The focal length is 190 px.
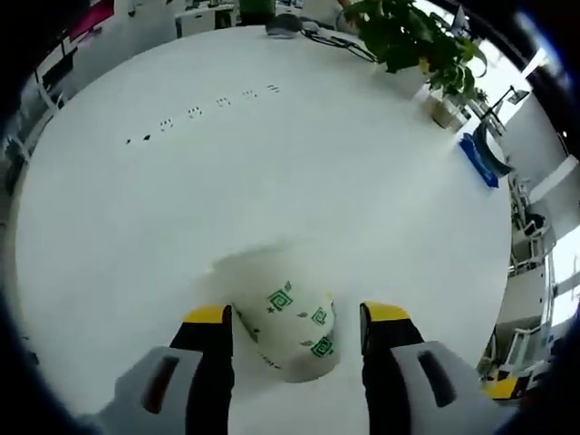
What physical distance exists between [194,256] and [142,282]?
0.212ft

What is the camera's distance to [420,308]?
17.3 centimetres

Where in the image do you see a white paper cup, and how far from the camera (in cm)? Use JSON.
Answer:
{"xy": [290, 331], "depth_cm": 8.4}

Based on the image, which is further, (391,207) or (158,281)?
(391,207)

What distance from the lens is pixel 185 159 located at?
189 millimetres

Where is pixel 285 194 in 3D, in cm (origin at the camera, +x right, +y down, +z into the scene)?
(-1.0, -2.4, 19.5)

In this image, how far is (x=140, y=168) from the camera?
0.570 ft

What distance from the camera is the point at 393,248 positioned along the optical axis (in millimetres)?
196

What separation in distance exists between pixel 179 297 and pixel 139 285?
4.9 centimetres

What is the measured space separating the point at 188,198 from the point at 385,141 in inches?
11.43

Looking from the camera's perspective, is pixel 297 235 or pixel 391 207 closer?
pixel 297 235

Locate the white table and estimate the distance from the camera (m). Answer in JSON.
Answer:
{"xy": [317, 181], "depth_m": 0.208}

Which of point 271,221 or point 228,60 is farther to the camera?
point 228,60

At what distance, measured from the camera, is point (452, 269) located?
0.202 m

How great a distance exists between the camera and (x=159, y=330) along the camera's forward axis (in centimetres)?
12.1

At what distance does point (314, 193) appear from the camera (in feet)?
0.664

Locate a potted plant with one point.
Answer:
(417, 41)

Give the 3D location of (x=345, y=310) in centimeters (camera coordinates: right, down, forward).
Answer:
(4.8, 8.7, 16.2)

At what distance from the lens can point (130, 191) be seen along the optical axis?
0.162 metres

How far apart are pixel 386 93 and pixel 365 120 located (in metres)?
0.192
